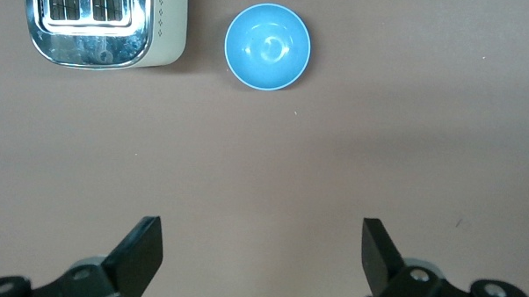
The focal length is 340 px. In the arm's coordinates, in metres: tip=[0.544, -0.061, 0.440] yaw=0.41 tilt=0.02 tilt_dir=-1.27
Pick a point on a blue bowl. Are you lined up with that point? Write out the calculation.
Blue bowl: at (267, 38)
Going straight down, the gripper lands at: (278, 117)
Offset right in the image: about -0.015 m
Offset up in the image: about 0.137 m
Image right, in the arm's axes = (cos(yaw), sin(yaw)) = (cos(0.41), sin(0.41)) = (0.917, 0.399)
Image up, in the arm's axes = (-sin(yaw), cos(yaw)) = (-0.399, 0.917)
Move = offset right * image right + offset up * image up = -0.015 * (0.917, 0.399) + 0.137 * (-0.399, 0.917) = (-0.068, 0.120) m
Goal = tip + move = (0.544, -0.061) + (-0.068, 0.120) = (0.476, 0.059) m
Distance to move = sqrt((-0.068)^2 + 0.120^2) = 0.138 m
Lined up (within 0.02 m)? 0.138 >= 0.02, so no
